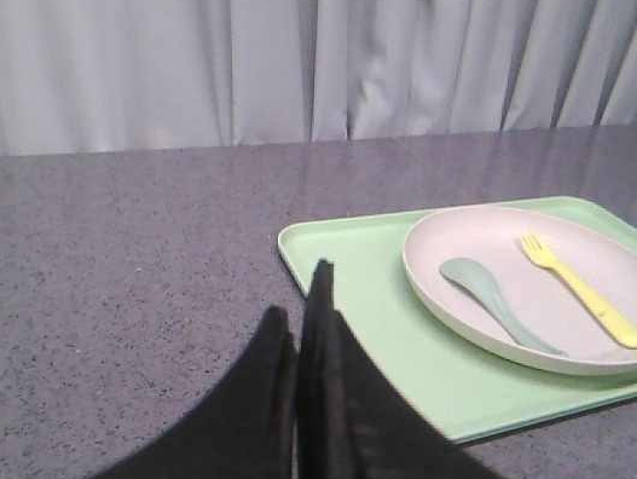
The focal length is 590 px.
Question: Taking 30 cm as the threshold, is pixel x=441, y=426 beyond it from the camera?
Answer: Yes

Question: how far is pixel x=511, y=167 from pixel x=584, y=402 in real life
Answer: 43.3 cm

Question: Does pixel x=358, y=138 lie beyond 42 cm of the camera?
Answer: Yes

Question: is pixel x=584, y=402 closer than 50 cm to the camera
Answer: Yes

